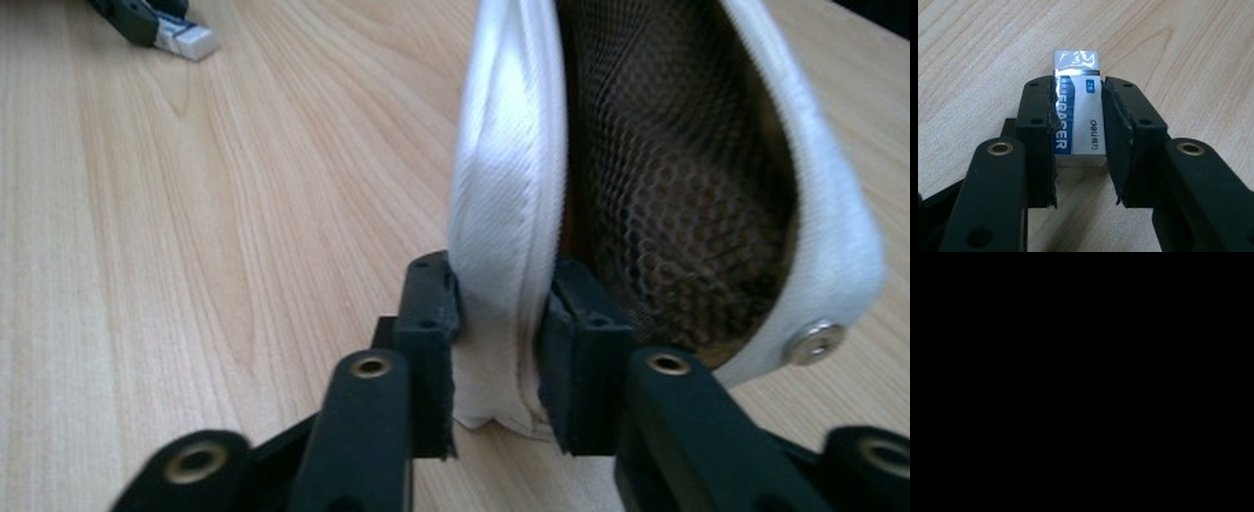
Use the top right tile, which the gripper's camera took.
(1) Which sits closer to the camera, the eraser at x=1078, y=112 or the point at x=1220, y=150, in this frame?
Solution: The eraser at x=1078, y=112.
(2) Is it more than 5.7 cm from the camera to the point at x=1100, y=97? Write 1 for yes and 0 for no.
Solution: 1
